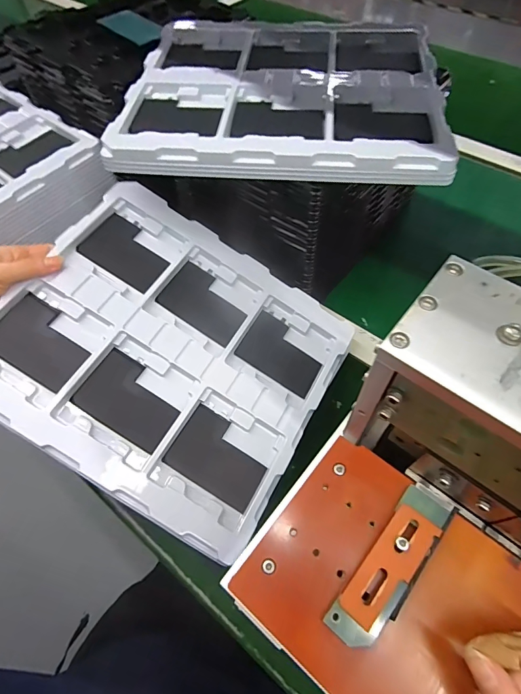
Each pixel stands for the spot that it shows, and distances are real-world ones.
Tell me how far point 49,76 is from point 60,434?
1.572 feet

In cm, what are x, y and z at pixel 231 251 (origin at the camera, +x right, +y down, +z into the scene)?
(-3.3, -11.0, 44.7)

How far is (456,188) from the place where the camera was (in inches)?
24.07

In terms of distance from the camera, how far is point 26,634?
0.686m

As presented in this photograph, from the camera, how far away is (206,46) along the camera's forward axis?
0.484 metres

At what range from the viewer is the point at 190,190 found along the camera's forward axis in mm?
503

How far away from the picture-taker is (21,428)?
12.91 inches

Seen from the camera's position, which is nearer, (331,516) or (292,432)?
(331,516)

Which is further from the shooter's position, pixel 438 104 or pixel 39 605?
pixel 39 605

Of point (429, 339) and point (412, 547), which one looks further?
point (412, 547)

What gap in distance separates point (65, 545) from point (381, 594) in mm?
703

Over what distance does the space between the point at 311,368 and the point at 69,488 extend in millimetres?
587

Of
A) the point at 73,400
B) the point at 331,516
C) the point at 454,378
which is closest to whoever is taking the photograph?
the point at 454,378

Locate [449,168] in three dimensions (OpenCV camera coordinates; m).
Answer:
(0.161, -0.152, 0.334)

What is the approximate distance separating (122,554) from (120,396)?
1.955ft

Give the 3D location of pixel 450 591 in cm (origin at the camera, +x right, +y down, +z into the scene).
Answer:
(12.5, 16.1, 25.8)

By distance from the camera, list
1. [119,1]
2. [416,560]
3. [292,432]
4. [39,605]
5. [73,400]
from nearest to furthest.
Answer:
[416,560]
[73,400]
[292,432]
[119,1]
[39,605]

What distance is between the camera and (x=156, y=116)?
0.407 metres

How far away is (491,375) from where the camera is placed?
0.617 ft

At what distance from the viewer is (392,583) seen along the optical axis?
0.821ft

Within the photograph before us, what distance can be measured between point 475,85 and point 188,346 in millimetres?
810

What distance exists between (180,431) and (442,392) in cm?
24.8

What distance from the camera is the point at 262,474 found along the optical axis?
14.79 inches
